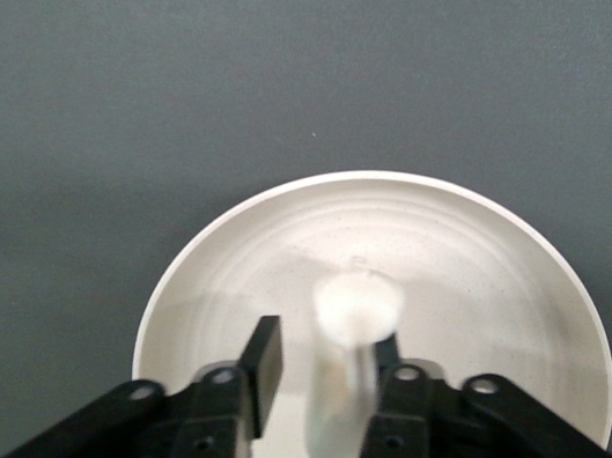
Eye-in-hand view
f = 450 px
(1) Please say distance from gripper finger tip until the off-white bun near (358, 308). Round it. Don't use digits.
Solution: two centimetres
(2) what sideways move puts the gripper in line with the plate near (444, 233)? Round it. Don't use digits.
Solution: five centimetres right
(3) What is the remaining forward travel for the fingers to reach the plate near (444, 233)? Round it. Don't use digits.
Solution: two centimetres
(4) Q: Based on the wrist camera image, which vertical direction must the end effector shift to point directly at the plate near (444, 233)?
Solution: up
